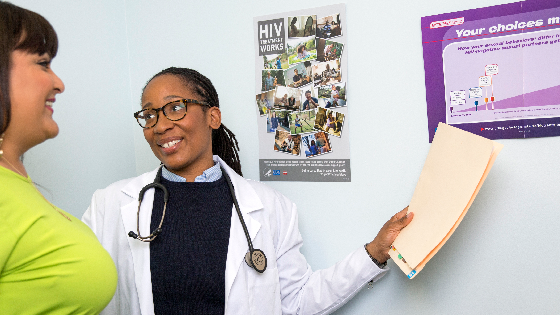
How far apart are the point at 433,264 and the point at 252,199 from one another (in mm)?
596

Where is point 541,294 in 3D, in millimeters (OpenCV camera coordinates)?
(726, 382, 1184)

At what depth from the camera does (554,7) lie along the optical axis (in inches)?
44.6

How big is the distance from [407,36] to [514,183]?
528 millimetres

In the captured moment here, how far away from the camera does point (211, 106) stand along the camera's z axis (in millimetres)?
1317

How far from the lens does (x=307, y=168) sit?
1413mm

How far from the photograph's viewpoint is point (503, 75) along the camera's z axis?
1180 mm

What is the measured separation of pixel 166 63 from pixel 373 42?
2.65ft

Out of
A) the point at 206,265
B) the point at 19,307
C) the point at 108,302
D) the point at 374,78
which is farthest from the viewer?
the point at 374,78

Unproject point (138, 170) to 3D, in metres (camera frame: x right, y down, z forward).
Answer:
(-0.61, 0.05, 1.70)

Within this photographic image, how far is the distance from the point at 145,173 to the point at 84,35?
22.7 inches

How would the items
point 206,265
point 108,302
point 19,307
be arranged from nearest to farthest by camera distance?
point 19,307 → point 108,302 → point 206,265

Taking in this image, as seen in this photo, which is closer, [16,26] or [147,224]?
[16,26]

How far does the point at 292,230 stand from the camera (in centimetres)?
131

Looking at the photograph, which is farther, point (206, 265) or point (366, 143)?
point (366, 143)

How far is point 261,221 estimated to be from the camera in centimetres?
124

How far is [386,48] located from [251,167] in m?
0.62

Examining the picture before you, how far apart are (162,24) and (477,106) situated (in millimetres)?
1170

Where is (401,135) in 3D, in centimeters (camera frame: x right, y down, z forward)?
(38, -7, 130)

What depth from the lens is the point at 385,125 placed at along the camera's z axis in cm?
131

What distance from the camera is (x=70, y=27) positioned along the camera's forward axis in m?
1.41

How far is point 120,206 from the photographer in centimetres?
121

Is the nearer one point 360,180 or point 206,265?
point 206,265
